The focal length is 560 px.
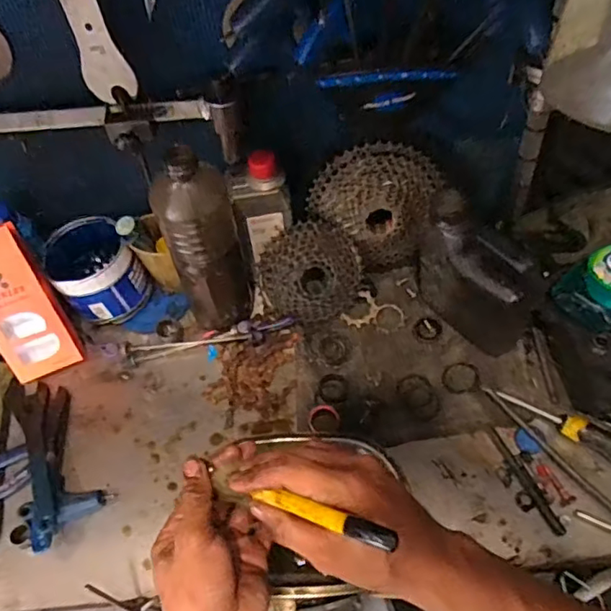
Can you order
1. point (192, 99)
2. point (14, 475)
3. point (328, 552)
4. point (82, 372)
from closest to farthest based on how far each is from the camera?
point (328, 552) < point (192, 99) < point (14, 475) < point (82, 372)

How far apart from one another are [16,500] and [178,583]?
0.31 metres

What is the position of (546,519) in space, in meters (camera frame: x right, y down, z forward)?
(0.242, 0.216, 0.559)

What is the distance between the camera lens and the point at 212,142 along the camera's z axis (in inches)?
22.61

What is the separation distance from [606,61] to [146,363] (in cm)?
56.2

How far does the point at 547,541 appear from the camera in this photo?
1.796 feet

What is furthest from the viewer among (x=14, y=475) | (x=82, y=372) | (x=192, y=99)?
(x=82, y=372)

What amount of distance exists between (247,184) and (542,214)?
341mm

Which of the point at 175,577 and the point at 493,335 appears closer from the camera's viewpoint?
the point at 175,577

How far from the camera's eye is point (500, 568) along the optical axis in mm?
370

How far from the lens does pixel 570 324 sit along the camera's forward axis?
60.8 centimetres

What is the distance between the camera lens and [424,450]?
1.982 feet

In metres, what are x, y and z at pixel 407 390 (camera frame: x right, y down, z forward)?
(0.117, 0.098, 0.635)

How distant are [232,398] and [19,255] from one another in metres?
0.28

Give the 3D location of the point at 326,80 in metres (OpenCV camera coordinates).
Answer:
(0.020, -0.209, 0.516)

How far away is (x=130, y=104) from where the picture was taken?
0.51 metres

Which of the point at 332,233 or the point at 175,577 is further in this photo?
the point at 332,233

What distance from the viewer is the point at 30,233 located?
0.64 m

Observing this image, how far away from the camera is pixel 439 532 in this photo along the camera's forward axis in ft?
1.26

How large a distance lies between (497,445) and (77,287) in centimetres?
50.3

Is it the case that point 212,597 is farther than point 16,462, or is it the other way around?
point 16,462

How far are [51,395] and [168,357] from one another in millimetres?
142

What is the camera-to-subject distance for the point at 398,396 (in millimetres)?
629
